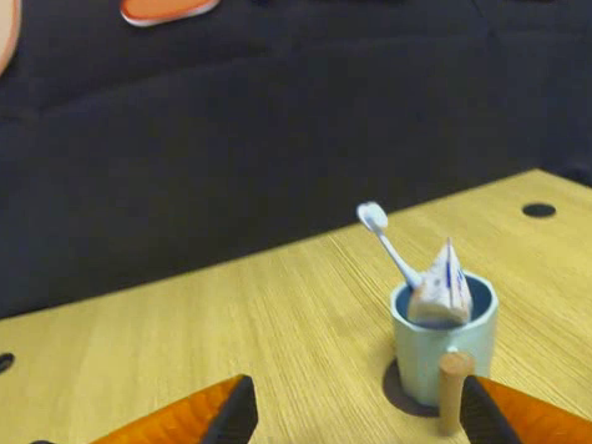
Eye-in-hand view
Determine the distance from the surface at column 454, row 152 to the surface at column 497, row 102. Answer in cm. The distance is about 11.2 cm.
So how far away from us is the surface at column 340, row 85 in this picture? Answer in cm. 45.7 cm.
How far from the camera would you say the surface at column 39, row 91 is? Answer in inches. Around 15.1 in.
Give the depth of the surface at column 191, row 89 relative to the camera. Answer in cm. The camera is 42.6 cm from the surface at column 191, row 89.
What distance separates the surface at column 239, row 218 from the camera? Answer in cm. Looks like 53.0 cm.
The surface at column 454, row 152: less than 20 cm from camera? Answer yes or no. No
